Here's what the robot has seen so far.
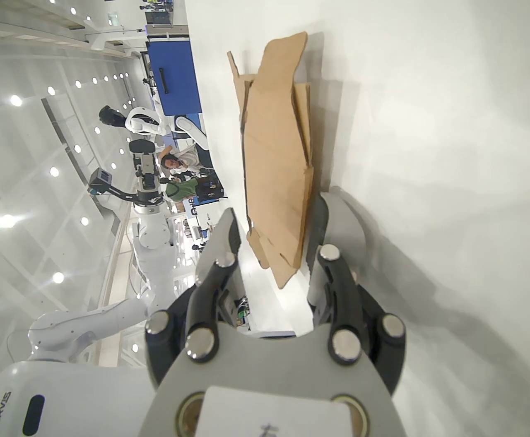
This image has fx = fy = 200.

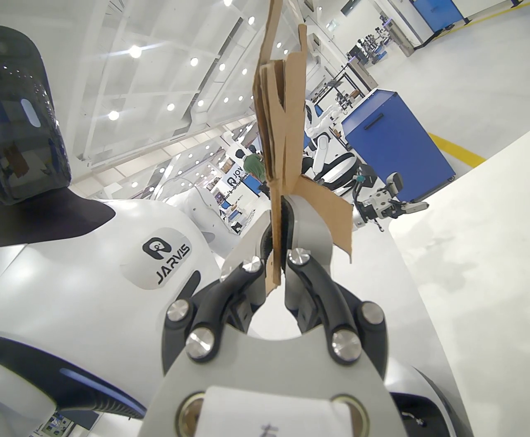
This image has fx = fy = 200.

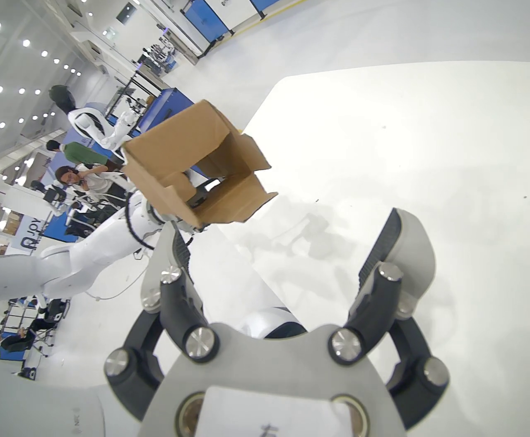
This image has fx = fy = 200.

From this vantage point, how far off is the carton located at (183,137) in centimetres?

15.4cm.

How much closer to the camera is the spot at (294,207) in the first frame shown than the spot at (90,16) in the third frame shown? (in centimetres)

431.2cm.

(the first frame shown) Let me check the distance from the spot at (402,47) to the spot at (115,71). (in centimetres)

820.8cm.

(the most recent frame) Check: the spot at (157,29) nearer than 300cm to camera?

No.

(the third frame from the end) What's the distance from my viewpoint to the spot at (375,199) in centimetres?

9.1cm.

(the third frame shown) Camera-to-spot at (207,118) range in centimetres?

16.6cm.

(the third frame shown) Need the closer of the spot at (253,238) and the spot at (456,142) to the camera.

The spot at (456,142).

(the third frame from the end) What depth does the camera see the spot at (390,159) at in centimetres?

8.0cm.

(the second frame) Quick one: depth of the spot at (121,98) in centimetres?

379.1cm.

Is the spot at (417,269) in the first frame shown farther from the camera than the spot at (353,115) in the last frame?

No.

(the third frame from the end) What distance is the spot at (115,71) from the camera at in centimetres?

542.8cm.

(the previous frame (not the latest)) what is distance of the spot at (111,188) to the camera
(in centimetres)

431.5cm.

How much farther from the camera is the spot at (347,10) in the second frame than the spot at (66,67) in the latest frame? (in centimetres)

85.3cm.

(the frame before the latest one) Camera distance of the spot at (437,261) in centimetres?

50.1cm.

